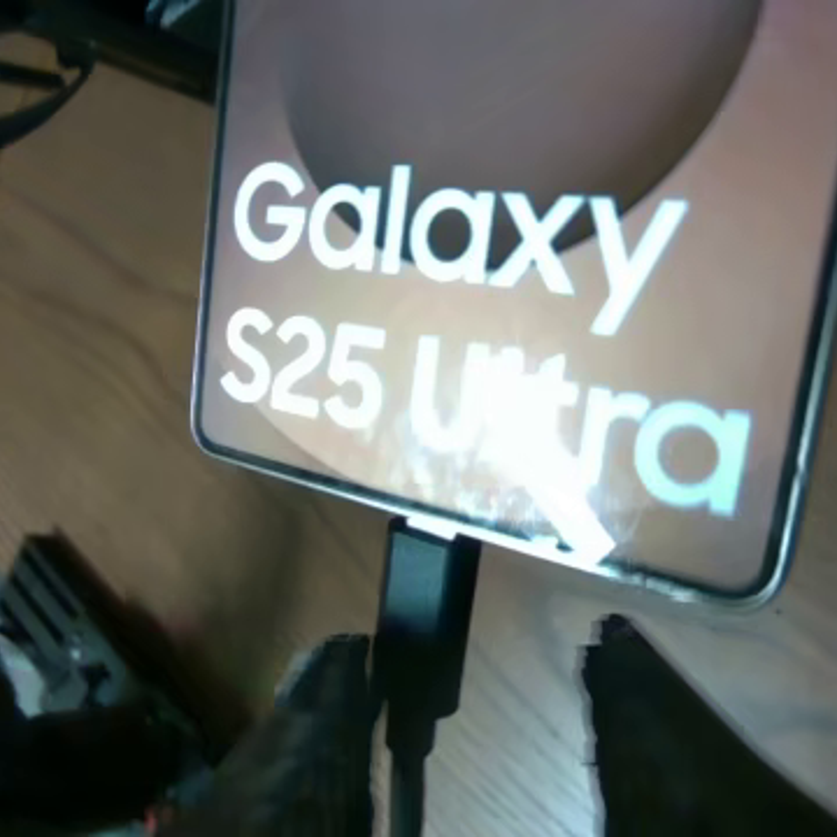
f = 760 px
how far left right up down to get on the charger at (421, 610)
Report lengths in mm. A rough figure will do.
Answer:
left by 4, up by 12
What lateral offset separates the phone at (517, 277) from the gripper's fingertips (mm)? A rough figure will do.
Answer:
right by 7
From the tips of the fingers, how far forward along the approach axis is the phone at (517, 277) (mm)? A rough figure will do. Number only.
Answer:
6
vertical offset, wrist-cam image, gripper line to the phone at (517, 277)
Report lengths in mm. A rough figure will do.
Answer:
up by 51
